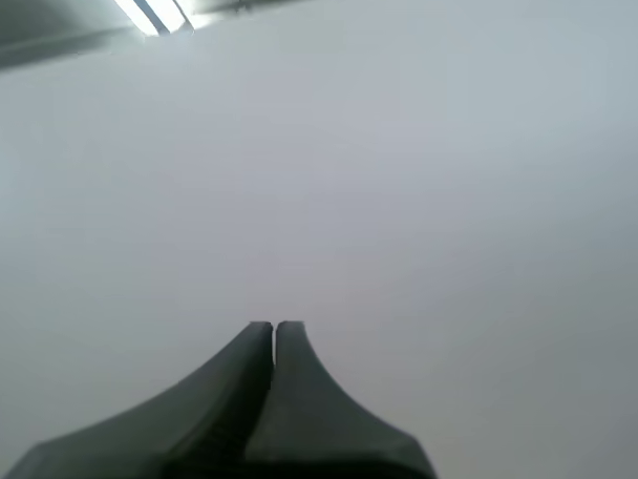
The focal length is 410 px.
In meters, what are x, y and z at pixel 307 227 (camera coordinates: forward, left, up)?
(0.457, 0.012, 0.013)

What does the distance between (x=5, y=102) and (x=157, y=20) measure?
2399mm

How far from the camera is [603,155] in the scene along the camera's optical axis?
41.5 centimetres

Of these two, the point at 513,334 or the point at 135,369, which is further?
the point at 135,369

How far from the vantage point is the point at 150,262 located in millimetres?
481

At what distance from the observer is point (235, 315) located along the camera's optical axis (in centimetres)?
46.4

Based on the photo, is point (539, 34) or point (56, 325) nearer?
point (539, 34)

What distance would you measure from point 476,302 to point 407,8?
1.094 feet

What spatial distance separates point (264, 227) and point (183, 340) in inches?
6.38

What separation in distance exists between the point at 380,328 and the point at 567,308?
193 millimetres

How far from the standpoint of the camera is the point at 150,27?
257.6 centimetres

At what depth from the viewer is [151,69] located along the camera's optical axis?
0.494 m

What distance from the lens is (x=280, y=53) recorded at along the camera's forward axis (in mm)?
473

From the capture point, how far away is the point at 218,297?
0.468 metres

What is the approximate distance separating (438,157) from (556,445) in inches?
12.77

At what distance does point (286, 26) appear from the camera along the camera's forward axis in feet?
1.554

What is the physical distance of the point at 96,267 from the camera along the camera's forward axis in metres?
0.491

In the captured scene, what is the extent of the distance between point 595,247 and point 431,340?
0.193 metres

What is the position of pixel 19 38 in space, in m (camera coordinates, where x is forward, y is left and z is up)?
(2.595, 1.923, 1.291)

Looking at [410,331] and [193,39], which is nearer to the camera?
[410,331]

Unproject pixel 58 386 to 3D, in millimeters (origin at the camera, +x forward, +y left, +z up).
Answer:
(489, 314, -177)
